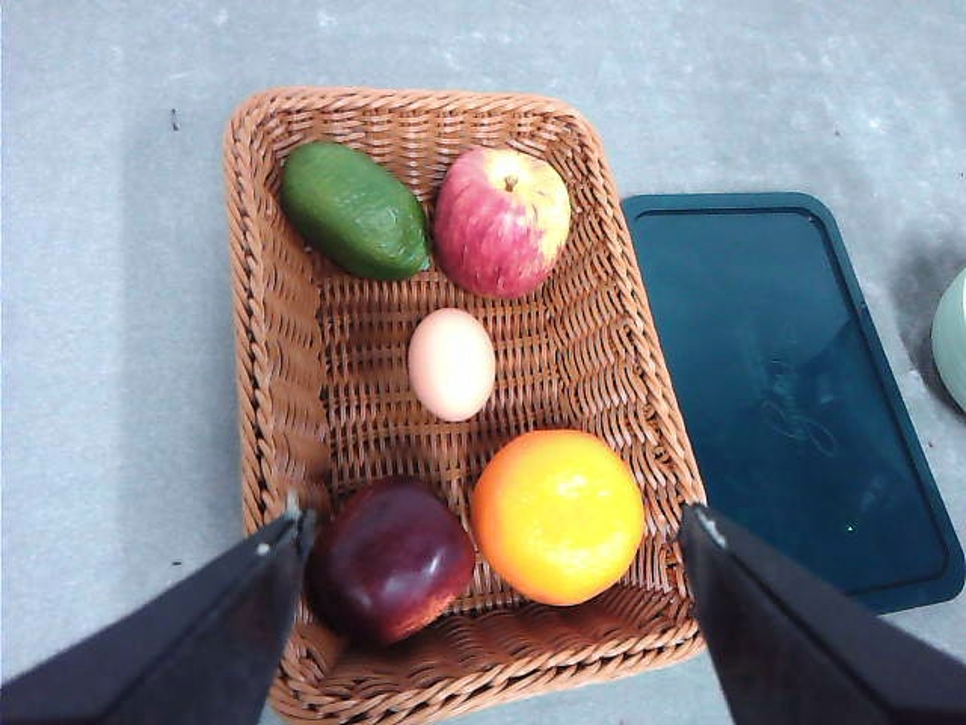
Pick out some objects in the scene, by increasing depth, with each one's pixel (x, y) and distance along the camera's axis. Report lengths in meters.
- red apple: [394, 556]; 0.268 m
- orange fruit: [559, 515]; 0.287 m
- red apple: [503, 216]; 0.328 m
- egg: [450, 354]; 0.329 m
- green avocado: [346, 206]; 0.332 m
- brown wicker basket: [328, 410]; 0.344 m
- dark teal tray: [800, 429]; 0.412 m

